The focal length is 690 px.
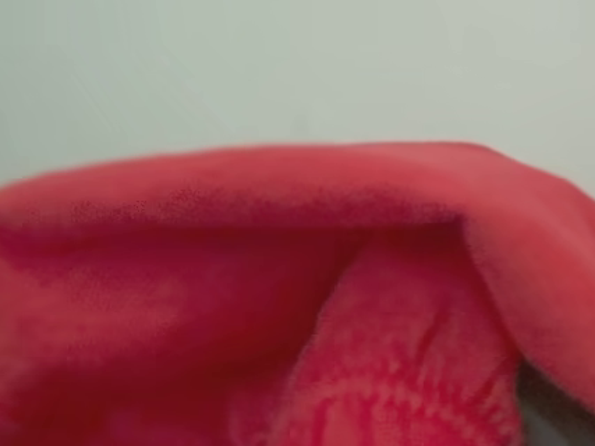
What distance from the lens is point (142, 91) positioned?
60.9 cm

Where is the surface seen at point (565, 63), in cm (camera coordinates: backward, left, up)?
(-54.6, -22.2, 13.7)

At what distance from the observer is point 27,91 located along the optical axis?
62.3cm

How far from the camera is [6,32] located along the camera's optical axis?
606 mm

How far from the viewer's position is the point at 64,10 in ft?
1.946

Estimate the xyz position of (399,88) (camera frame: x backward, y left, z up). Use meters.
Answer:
(-0.577, -0.083, 0.114)

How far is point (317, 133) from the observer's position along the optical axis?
0.602 metres

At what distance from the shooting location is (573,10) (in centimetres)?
52.9

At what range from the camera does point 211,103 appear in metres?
0.606

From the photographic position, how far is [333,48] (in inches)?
22.54

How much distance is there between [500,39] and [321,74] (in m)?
0.153

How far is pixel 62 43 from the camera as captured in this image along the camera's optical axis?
603 millimetres

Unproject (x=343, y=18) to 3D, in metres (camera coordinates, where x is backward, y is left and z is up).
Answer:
(-0.562, -0.035, 0.166)
